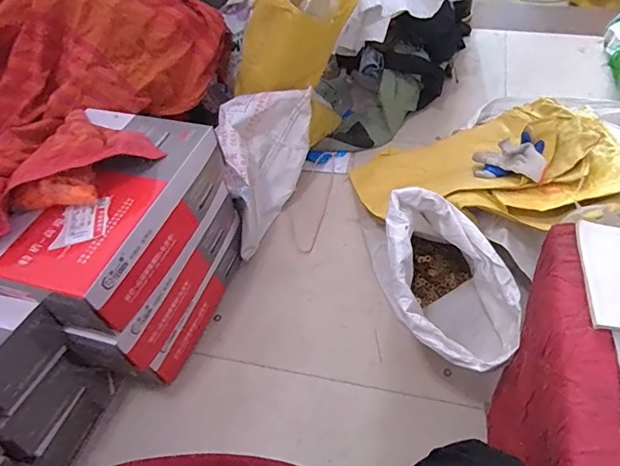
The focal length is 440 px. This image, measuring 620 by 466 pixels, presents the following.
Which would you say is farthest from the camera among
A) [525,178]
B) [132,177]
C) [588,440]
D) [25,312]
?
[525,178]

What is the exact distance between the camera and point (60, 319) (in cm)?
70.5

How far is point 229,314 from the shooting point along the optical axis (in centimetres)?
102.0

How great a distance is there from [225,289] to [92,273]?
1.360 feet

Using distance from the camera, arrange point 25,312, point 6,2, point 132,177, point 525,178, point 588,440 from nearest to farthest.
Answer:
point 588,440
point 25,312
point 132,177
point 6,2
point 525,178

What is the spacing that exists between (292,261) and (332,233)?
5.40 inches

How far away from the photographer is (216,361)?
0.95 metres

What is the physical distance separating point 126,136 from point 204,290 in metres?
0.34

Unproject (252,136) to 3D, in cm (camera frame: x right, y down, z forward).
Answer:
(-13.7, -24.2, 111.4)

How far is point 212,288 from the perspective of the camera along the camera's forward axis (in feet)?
3.27

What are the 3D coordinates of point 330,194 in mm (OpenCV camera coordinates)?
(63, -108, 1227)

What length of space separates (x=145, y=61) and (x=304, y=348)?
730 mm

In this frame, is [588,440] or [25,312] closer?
[588,440]

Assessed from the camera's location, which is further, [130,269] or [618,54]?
[618,54]

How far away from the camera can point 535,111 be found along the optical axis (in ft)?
3.97

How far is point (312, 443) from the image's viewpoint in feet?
2.82

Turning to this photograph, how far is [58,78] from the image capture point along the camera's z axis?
927 millimetres

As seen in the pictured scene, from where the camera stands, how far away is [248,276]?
3.523 feet

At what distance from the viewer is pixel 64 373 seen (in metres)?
0.77

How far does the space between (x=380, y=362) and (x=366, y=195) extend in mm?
467

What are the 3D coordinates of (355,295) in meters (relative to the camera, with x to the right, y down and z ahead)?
(0.111, 0.147, 1.029)

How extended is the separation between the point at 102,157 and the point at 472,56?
1374 millimetres

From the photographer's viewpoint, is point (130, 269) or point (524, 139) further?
point (524, 139)
